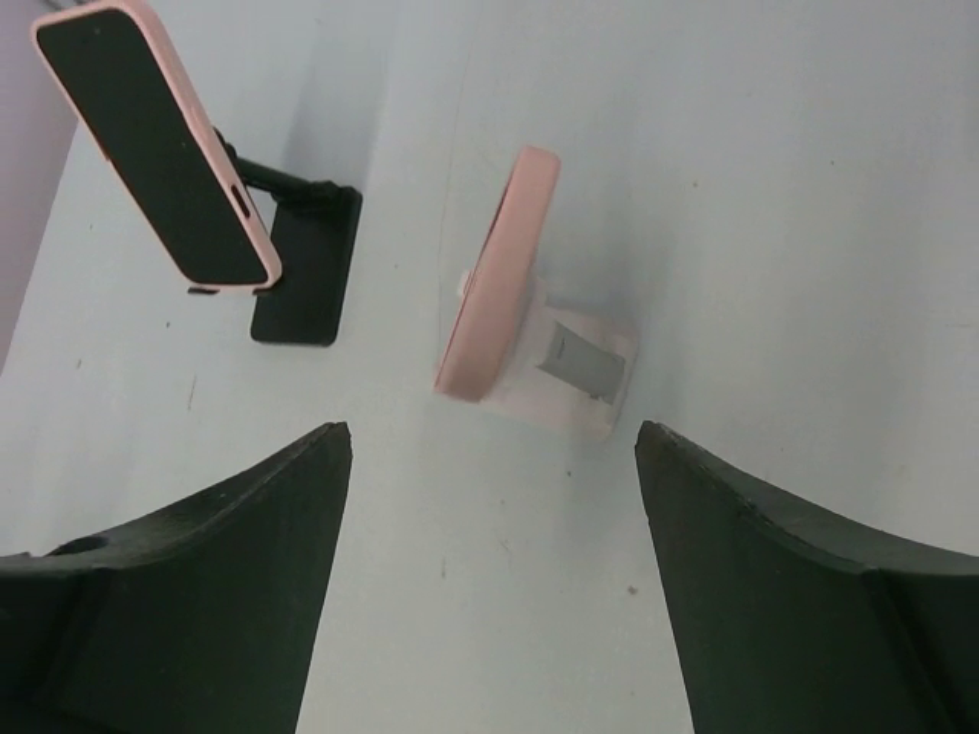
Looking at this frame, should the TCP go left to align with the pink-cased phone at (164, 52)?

Yes.

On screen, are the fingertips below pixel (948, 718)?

No.

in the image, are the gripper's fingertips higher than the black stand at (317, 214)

No.

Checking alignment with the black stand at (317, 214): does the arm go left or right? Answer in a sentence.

Relative to my fingers, the black stand at (317, 214) is on my left.

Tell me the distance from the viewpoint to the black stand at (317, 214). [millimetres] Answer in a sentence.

The picture puts the black stand at (317, 214) at a depth of 420 millimetres.

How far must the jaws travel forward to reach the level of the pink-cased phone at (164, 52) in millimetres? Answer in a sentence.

Moving straight along its axis, the tool tip reaches the level of the pink-cased phone at (164, 52) after 201 millimetres.

